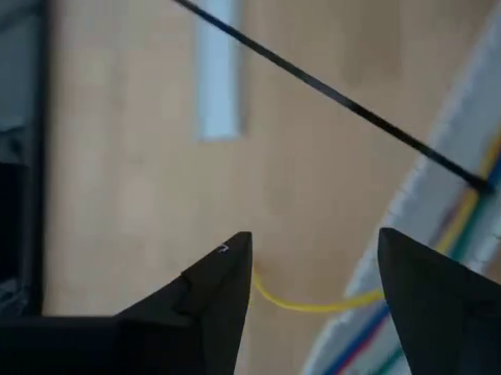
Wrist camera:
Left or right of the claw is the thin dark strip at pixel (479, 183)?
right
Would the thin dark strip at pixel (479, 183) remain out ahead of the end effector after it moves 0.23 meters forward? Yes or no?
No.
